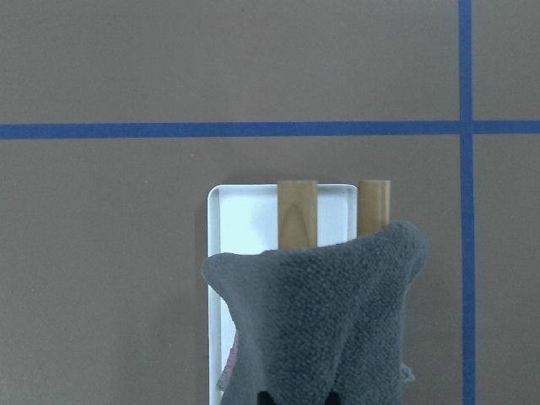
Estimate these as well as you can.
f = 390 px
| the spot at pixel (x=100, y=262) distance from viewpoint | 26.7 cm. |
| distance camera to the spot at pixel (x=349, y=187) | 28.1 cm. |
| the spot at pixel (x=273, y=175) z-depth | 27.6 cm. |
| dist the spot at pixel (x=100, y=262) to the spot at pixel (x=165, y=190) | 6.6 cm. |
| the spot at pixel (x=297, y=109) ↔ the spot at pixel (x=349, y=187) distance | 6.7 cm. |
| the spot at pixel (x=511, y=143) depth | 29.3 cm. |
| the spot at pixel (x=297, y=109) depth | 27.6 cm. |
